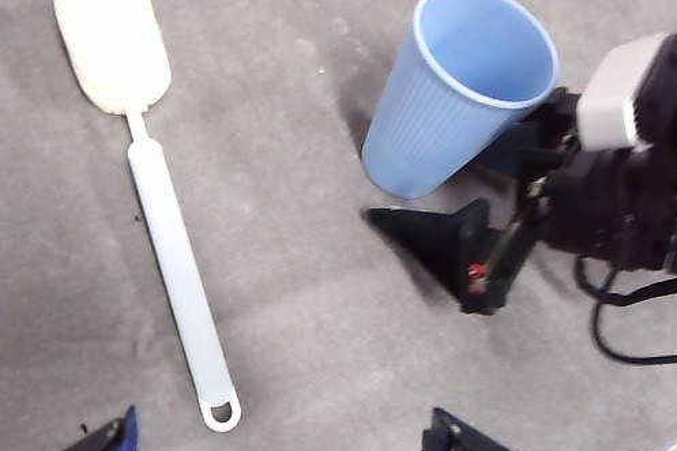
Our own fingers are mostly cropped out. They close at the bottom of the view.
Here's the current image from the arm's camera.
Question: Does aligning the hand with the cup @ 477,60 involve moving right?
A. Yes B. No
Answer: A

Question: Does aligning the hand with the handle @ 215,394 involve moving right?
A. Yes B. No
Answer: B

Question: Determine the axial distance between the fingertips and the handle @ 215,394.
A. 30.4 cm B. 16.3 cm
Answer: B

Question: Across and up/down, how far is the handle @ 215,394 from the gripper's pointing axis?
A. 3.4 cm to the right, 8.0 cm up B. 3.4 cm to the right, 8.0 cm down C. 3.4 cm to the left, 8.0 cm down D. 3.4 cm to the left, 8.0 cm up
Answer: C

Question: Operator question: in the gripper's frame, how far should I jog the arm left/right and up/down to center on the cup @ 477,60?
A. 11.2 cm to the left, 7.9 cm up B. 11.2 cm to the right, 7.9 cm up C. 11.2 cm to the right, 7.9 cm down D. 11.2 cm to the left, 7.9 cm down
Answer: B

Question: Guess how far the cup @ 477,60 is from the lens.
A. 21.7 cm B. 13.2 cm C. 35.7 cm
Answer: C

